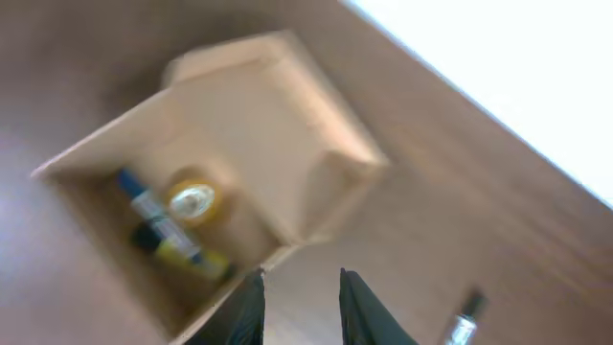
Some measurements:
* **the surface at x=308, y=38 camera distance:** 17 inches.
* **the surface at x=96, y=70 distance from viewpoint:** 15 inches.
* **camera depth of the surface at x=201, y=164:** 15 inches.
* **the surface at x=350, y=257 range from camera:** 16 inches.
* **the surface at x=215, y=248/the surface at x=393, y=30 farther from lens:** The surface at x=393, y=30.
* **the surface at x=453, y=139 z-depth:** 18 inches.
